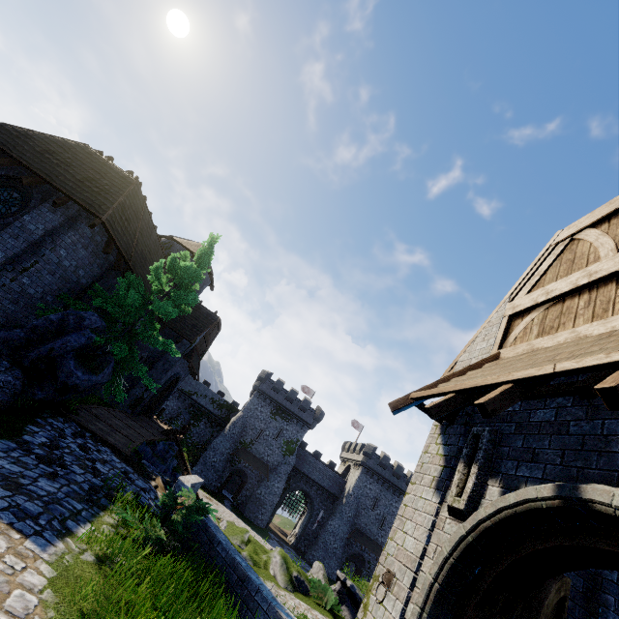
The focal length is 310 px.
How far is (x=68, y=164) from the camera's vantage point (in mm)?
12766

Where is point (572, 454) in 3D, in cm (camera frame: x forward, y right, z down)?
(336, 285, 157)

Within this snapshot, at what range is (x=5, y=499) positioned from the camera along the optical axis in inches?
190

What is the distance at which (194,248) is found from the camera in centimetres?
2628

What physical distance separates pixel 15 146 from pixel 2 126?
1.61 m

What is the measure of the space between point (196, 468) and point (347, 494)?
21957mm

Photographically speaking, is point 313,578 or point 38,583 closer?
point 38,583

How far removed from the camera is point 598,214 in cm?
550

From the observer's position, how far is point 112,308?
1174 centimetres

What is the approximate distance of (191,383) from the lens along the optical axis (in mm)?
47812

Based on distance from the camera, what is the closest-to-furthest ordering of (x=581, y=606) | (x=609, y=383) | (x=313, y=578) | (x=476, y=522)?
(x=609, y=383) < (x=476, y=522) < (x=581, y=606) < (x=313, y=578)

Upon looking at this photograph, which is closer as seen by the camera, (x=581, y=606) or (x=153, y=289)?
(x=581, y=606)

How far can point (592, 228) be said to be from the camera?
18.0ft

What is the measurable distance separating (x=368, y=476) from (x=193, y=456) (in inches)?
1020

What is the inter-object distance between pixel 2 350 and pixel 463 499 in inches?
506

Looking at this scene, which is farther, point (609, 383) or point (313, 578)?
point (313, 578)

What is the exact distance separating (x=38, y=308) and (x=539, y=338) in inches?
627

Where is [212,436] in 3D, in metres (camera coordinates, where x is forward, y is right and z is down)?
(46.31, -14.55, 19.03)

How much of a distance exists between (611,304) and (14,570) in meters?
8.33

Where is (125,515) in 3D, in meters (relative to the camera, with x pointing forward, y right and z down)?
(6.27, -3.73, 4.18)

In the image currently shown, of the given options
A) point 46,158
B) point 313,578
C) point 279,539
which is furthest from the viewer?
point 279,539

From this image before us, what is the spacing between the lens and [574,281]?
4938 mm

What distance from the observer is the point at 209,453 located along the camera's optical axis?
4216cm
